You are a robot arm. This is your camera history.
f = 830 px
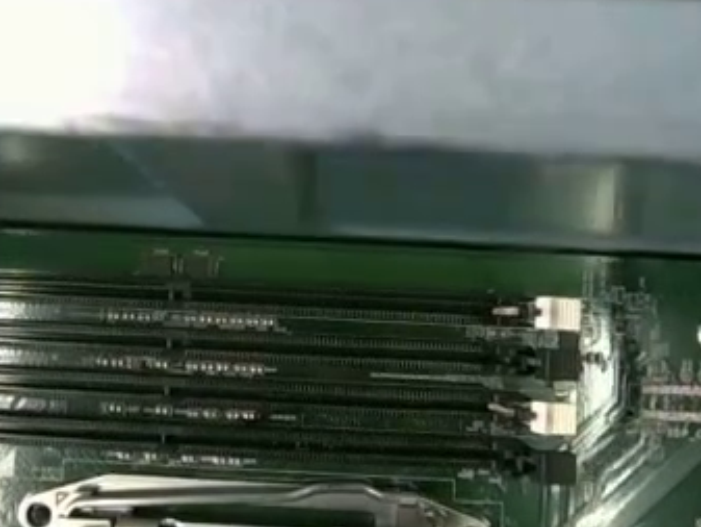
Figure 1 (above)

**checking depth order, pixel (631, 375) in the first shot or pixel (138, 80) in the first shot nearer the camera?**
Pixel (138, 80) in the first shot.

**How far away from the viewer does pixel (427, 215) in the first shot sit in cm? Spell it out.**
Fifteen centimetres.

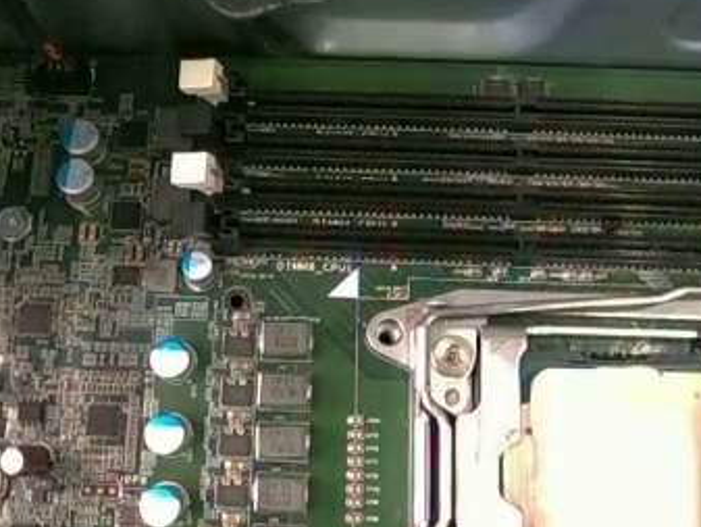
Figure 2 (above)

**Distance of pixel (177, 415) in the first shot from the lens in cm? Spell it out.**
Eighteen centimetres.

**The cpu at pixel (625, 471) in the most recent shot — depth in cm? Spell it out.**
Sixteen centimetres.

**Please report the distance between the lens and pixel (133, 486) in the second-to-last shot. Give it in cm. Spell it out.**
Eighteen centimetres.

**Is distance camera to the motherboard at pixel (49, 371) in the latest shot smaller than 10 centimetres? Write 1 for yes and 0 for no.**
0

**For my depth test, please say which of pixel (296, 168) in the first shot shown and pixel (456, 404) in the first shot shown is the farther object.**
Pixel (456, 404) in the first shot shown.

